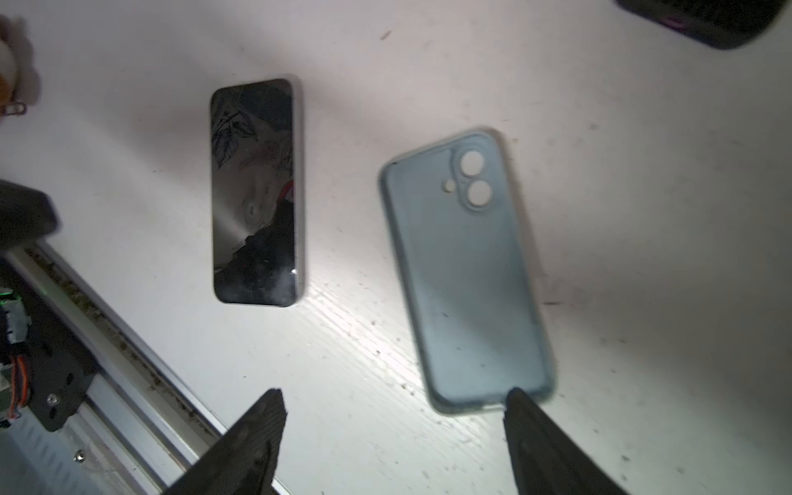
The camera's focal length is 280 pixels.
If the black phone were slid sideways to the farther side edge of the photo, which edge would it reach, left or right?
A: right
B: left
Answer:
A
Which direction of camera yaw, left or right, would take the black phone farther from the middle of the image?
A: left
B: right
Answer:
B
